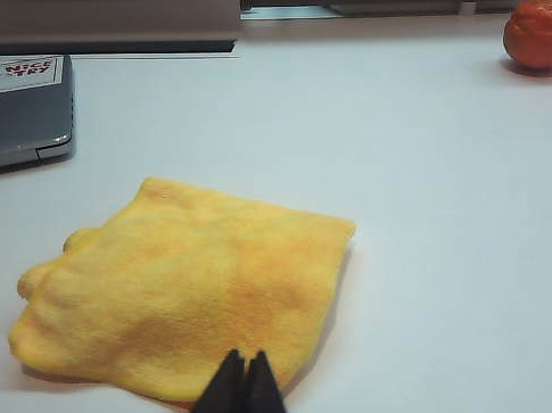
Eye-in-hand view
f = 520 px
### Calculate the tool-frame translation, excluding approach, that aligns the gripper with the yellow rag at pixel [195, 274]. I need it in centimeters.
The alignment correction needed for the yellow rag at pixel [195, 274] in the gripper's frame is 4.8cm left and 10.8cm down.

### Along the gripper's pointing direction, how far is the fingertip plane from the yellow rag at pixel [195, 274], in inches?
Measured along the approach axis, the fingertips are short of the yellow rag at pixel [195, 274] by 5.6in.

